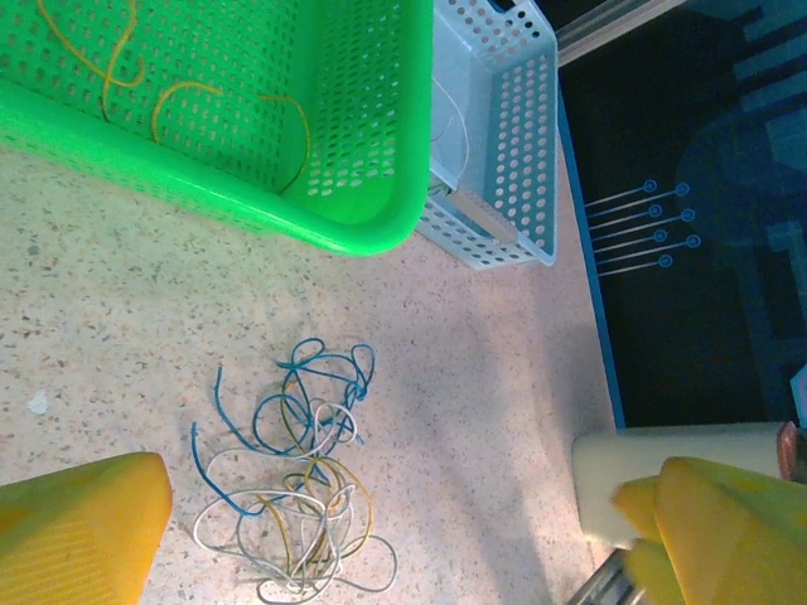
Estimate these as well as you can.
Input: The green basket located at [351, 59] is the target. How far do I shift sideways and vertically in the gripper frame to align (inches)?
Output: The alignment correction needed for the green basket located at [351, 59] in gripper coordinates is 1.7 inches to the left and 2.7 inches up.
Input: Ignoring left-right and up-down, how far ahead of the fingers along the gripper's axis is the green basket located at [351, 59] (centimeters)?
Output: The green basket located at [351, 59] is 31.9 centimeters ahead.
